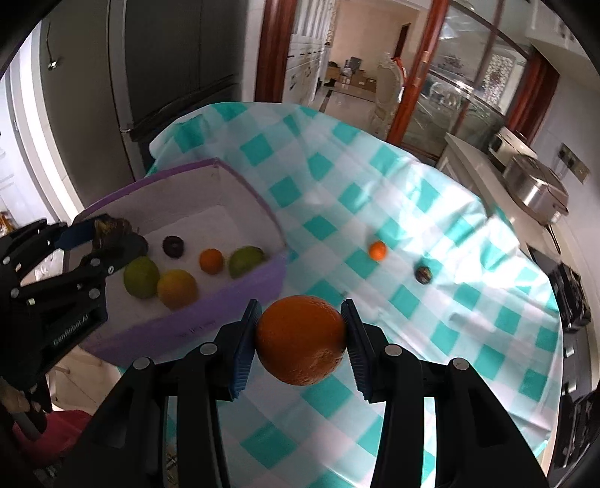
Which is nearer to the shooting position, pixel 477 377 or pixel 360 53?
pixel 477 377

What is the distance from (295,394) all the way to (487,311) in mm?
395

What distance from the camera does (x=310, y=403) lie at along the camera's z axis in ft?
0.87

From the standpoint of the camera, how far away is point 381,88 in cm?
176.4

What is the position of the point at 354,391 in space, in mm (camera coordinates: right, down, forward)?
(77, 207, 284)

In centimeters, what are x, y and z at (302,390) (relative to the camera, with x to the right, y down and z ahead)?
(0.1, 19.6, 27.7)

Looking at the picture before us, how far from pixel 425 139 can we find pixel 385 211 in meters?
1.25

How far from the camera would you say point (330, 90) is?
372.1 cm

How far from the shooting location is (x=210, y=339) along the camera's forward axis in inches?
11.71

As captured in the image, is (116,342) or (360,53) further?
(360,53)

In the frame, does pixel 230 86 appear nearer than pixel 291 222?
No

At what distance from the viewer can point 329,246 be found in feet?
1.45

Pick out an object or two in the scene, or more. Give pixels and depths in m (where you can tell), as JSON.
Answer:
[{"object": "black stove", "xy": [573, 296]}, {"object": "dark fruit", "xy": [422, 273], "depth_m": 0.417}, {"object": "box wall", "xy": [240, 296], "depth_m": 0.268}, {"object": "teal-and-white checked cloth", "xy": [468, 300], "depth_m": 0.377}]

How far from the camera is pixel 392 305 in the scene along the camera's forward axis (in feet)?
1.26

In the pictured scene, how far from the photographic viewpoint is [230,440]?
8.44 inches

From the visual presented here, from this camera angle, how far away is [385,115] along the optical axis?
1854mm

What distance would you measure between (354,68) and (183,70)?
17.402 ft

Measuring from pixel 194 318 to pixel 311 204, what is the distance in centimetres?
35.2
